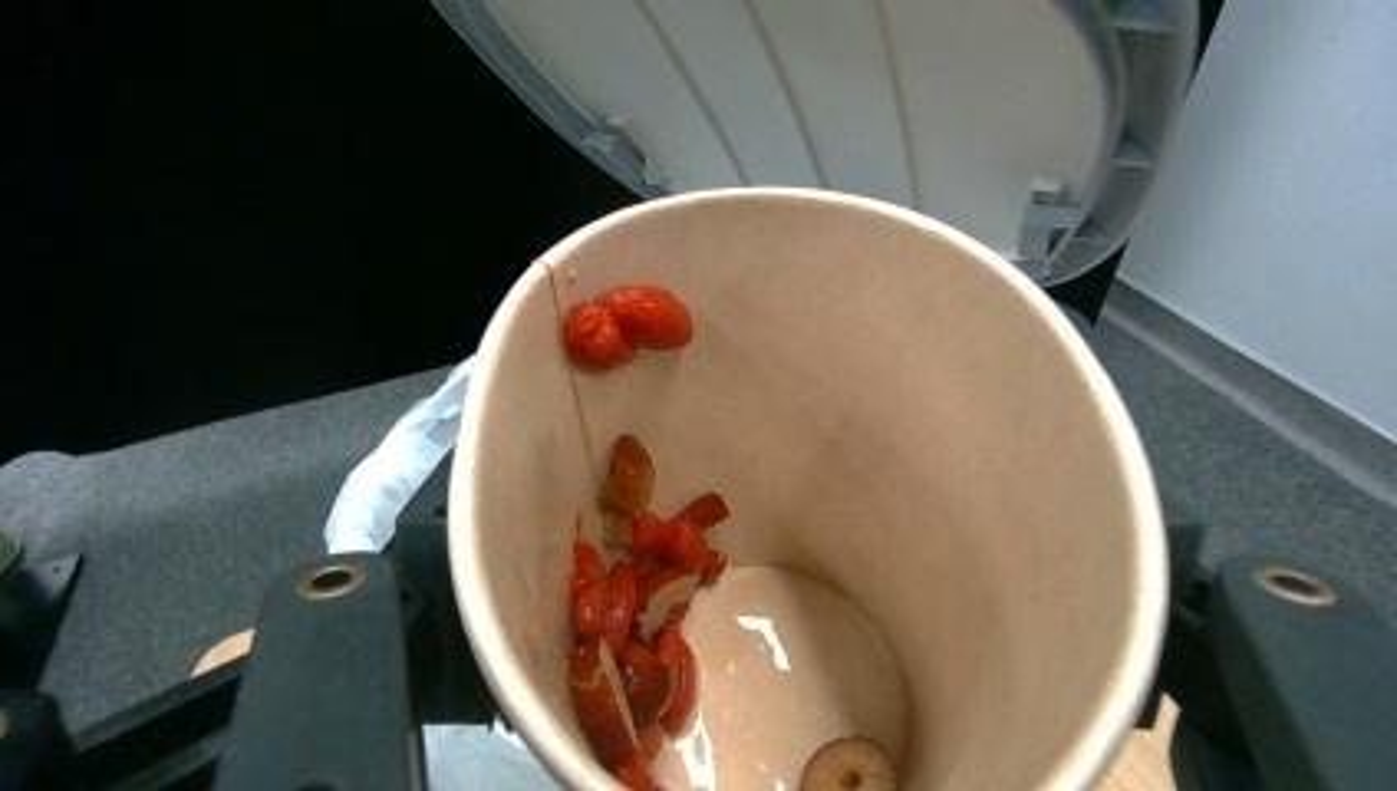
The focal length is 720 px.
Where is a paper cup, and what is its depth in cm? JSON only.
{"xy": [884, 400], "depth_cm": 12.2}
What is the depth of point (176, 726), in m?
0.066
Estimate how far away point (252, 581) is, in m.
1.255
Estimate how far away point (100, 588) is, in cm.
126.6
